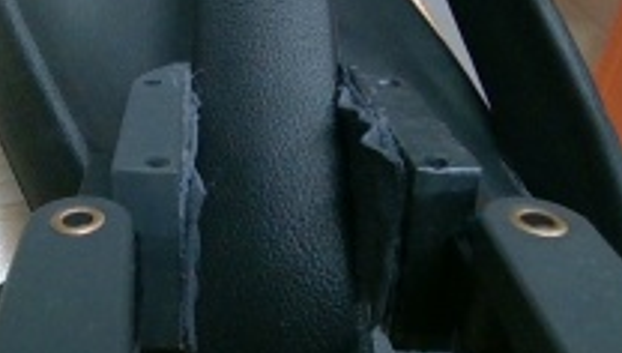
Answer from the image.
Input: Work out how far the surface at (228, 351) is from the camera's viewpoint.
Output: Approx. 8.6 cm
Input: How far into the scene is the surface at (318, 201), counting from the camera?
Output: Approx. 9.3 cm
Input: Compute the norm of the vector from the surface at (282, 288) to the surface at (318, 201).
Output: Approx. 1.3 cm
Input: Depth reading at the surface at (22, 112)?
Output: Approx. 10.4 cm
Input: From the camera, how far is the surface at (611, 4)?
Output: Approx. 18.4 cm
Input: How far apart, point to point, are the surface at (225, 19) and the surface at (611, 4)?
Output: Approx. 12.6 cm
